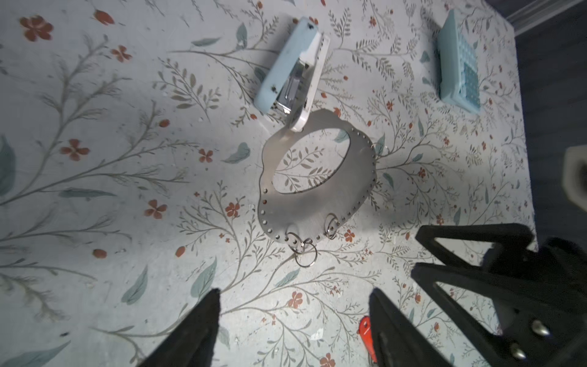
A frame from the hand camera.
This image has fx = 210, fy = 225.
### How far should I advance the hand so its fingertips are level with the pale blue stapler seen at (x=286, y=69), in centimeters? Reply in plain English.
The along-axis distance from the fingertips to the pale blue stapler seen at (x=286, y=69) works out to 15.2 cm.

